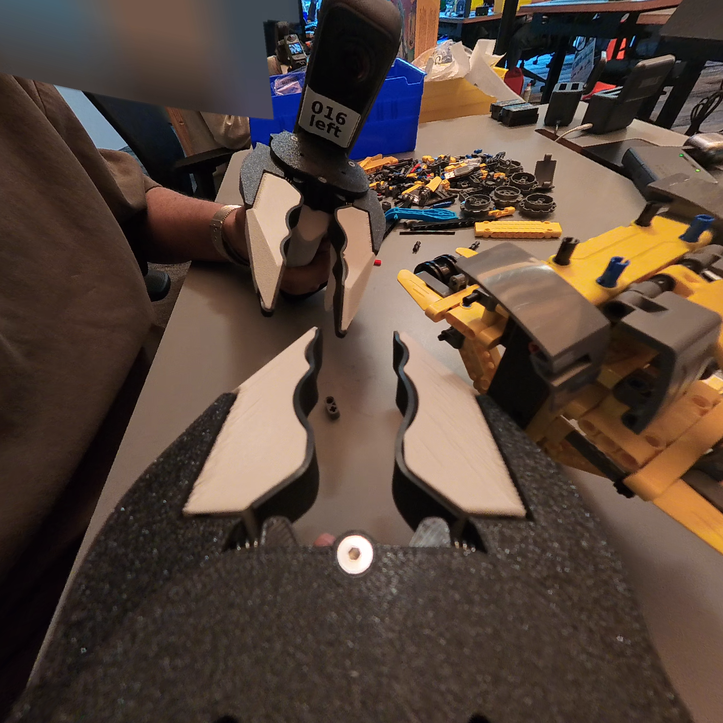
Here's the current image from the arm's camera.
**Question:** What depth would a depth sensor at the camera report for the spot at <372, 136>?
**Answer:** Roughly 52.8 cm.

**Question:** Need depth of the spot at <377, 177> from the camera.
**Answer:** The depth is 47.3 cm.

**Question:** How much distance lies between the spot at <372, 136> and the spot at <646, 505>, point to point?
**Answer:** About 60.9 cm, straight-line.

